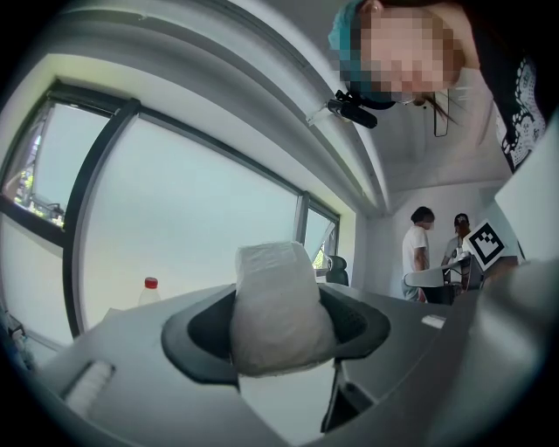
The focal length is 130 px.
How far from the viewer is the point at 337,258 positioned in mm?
1245

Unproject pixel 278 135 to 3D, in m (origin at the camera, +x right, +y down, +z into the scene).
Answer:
(-0.009, -0.592, 0.808)

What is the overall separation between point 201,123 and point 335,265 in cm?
157.3

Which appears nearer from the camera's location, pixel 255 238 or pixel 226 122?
pixel 226 122

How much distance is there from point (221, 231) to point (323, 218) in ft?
4.902

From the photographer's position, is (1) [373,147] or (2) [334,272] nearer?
(1) [373,147]

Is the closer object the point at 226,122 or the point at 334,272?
the point at 226,122

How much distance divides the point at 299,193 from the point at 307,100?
0.893 meters

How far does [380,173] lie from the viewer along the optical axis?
43.89 inches

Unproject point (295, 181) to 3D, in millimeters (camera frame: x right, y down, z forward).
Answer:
(157, -397, 1243)

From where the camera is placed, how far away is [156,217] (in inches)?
23.67

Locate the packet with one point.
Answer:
[277,310]

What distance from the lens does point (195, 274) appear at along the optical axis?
734 millimetres

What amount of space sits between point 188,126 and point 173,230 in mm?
690

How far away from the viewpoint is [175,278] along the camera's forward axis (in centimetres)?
64.9

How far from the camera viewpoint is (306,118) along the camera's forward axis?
2.489 ft

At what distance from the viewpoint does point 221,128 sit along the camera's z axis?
0.694 metres

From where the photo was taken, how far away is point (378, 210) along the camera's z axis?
207.2 centimetres
